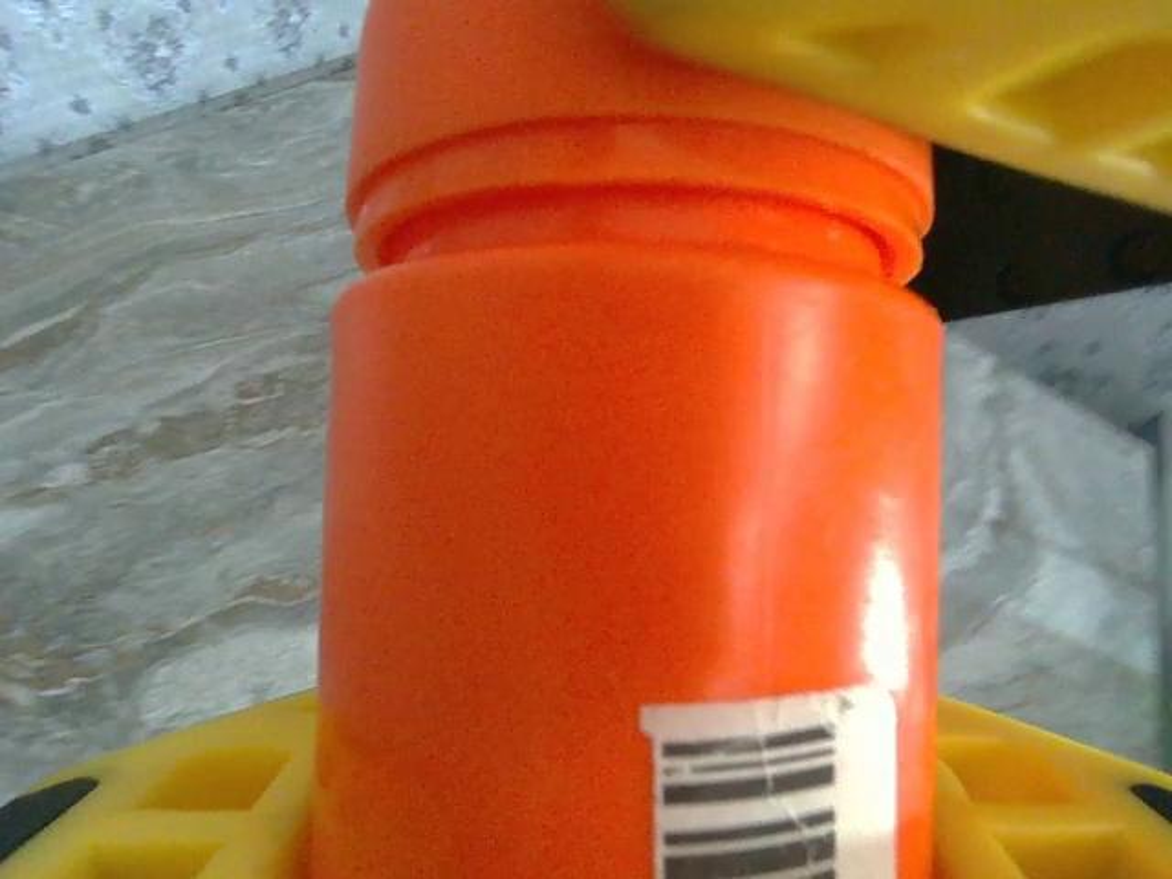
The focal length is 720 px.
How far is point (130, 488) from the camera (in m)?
0.315
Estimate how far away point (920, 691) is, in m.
0.055
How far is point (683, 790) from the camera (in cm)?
4.7
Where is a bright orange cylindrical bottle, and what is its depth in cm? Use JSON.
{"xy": [632, 493], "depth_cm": 4.7}
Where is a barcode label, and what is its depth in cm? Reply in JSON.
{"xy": [775, 788], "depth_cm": 4.8}
